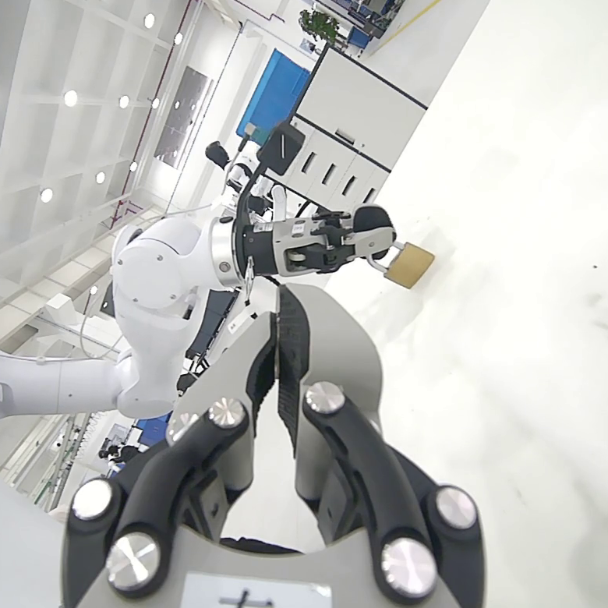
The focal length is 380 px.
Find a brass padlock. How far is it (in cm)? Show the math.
Location: (411, 263)
Edge pixels: (390, 280), (409, 243)
Apparent span = sqrt((409 - 390)^2 + (280 - 243)^2) = 42 px
True span: about 4.1 cm
Depth = focal length * true span / apparent span = 380 * 4.1 / 42 = 37.1 cm
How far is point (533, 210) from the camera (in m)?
0.26
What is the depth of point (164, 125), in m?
5.60
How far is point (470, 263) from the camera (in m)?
0.31
